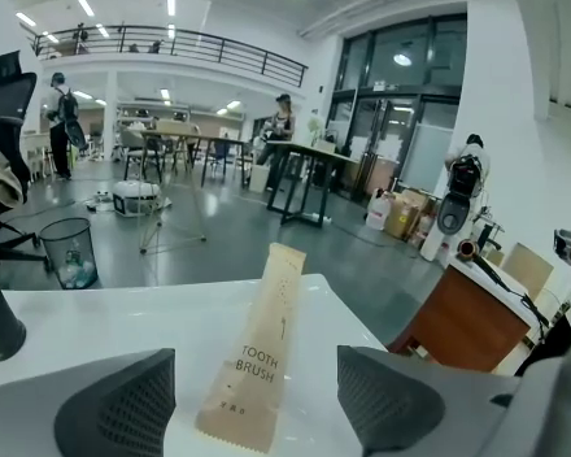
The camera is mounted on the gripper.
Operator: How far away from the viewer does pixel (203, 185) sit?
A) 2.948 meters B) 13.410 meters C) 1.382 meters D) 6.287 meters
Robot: A
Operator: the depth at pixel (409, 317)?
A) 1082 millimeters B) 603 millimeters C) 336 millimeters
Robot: A
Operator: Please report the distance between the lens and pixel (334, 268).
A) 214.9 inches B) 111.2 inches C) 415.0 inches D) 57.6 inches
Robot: D
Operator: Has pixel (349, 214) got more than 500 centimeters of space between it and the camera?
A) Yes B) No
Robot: B
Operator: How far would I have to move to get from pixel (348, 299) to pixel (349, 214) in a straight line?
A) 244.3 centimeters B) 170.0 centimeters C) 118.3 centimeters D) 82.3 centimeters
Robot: A
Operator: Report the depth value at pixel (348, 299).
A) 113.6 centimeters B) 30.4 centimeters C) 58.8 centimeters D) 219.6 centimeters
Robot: A
